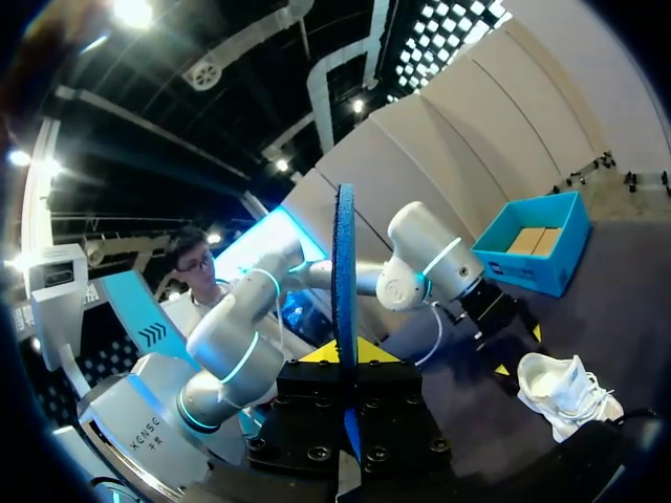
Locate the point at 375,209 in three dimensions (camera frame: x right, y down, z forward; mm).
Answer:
(219, -425, 1893)

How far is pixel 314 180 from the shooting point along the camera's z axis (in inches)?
75.66

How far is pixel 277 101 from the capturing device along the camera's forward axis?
3736 mm

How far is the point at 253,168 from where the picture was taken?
510.0cm

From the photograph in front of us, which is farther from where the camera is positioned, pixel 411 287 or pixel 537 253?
pixel 537 253

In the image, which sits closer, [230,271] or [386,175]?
[230,271]

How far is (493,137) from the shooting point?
5.606 ft

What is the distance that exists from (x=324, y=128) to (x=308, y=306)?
5.008 m

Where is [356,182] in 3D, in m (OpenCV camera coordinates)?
(0.054, -0.656, 1.862)

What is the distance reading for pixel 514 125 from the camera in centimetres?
152.3

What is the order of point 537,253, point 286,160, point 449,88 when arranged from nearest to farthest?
point 537,253
point 449,88
point 286,160

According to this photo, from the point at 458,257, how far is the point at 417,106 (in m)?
2.155

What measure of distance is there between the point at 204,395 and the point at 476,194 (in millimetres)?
2338

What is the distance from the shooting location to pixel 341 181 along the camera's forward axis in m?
1.881

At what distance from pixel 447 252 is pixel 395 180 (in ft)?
5.275

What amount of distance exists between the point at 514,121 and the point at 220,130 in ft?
16.196

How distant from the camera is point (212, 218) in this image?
209.48 inches

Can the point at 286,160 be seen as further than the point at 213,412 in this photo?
Yes

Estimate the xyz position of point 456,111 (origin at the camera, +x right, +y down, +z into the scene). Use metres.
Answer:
(1.101, -1.522, 1.736)

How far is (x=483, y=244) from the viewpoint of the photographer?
0.723m

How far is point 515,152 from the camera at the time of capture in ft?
5.485

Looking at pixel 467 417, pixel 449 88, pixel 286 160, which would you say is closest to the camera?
pixel 467 417

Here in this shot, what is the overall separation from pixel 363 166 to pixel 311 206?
599mm
